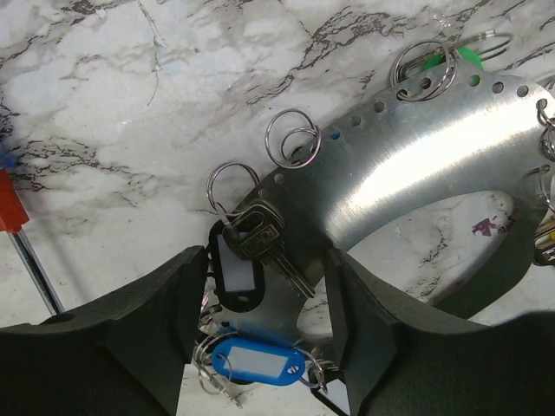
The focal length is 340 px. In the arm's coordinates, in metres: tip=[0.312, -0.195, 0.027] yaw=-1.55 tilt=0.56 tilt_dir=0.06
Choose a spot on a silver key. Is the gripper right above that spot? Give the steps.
Silver key: at (263, 244)
Spot straight below the gripper: (265, 253)
Offset right in the picture ≈ -0.001 m
Offset up in the picture ≈ 0.005 m
Picture right, in the arm's axes = (cos(yaw), sin(yaw)) = (cos(-1.55), sin(-1.55)) = (0.021, -1.000)
Picture up, in the arm's axes = (-sin(yaw), cos(yaw)) = (1.000, 0.021)
Move = offset right · picture right + offset up · picture up = -0.001 · (0.021, -1.000) + 0.005 · (1.000, 0.021) = (0.005, 0.001) m
New position = tip + move = (0.312, -0.195) + (0.005, 0.001) = (0.317, -0.194) m
Length of the move = √(0.005² + 0.001²) = 0.005 m
Lined up (within 0.02 m)? 0.005 < 0.02, so yes
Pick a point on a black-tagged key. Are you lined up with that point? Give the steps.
Black-tagged key: at (238, 276)
Spot straight below the gripper: (265, 253)
Offset right in the picture ≈ -0.013 m
Offset up in the picture ≈ -0.012 m
Picture right, in the arm's axes = (cos(yaw), sin(yaw)) = (cos(-1.55), sin(-1.55)) = (0.021, -1.000)
Picture up, in the arm's axes = (-sin(yaw), cos(yaw)) = (1.000, 0.021)
Move = offset right · picture right + offset up · picture up = -0.013 · (0.021, -1.000) + (-0.012) · (1.000, 0.021) = (-0.012, 0.013) m
New position = tip + move = (0.312, -0.195) + (-0.012, 0.013) = (0.300, -0.182) m
Length of the move = √((-0.012)² + 0.013²) = 0.018 m
Lined up (within 0.02 m)? 0.018 < 0.02, so yes
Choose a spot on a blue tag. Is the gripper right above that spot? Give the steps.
Blue tag: at (255, 361)
Spot straight below the gripper: (265, 253)
Offset right in the picture ≈ -0.006 m
Offset up in the picture ≈ -0.061 m
Picture right, in the arm's axes = (cos(yaw), sin(yaw)) = (cos(-1.55), sin(-1.55)) = (0.021, -1.000)
Picture up, in the arm's axes = (-sin(yaw), cos(yaw)) = (1.000, 0.021)
Move = offset right · picture right + offset up · picture up = -0.006 · (0.021, -1.000) + (-0.061) · (1.000, 0.021) = (-0.061, 0.005) m
New position = tip + move = (0.312, -0.195) + (-0.061, 0.005) = (0.251, -0.190) m
Length of the move = √((-0.061)² + 0.005²) = 0.061 m
Lined up (within 0.02 m)? 0.061 ≥ 0.02, so no
